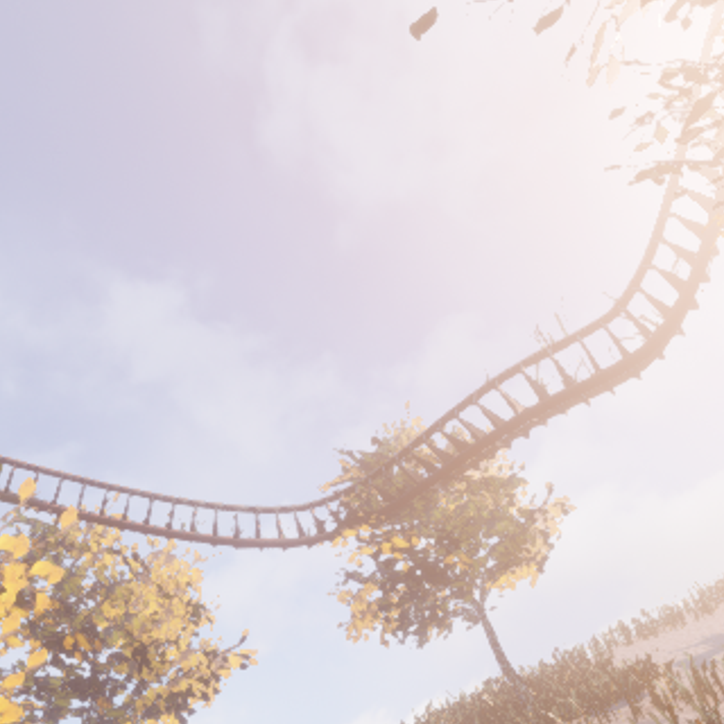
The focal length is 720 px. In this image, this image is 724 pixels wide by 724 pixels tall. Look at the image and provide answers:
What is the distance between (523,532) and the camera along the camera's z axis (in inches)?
1036

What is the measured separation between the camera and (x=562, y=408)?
72.3 ft

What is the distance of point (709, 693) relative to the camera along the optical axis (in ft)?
60.4

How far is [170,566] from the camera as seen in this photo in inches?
1127

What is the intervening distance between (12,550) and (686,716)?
17.6 m

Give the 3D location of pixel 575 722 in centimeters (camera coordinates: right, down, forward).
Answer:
(643, 1101, 2161)

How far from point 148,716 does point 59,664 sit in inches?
145

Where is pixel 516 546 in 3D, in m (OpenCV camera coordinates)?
(5.49, 6.70, 25.73)

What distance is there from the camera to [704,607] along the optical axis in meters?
35.4

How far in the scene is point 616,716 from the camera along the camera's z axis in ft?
66.6

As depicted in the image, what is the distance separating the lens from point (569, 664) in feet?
99.8

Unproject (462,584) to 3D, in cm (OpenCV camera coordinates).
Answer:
(356, 808, 2564)

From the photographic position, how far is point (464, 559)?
82.0 ft

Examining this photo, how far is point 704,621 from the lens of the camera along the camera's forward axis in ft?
112
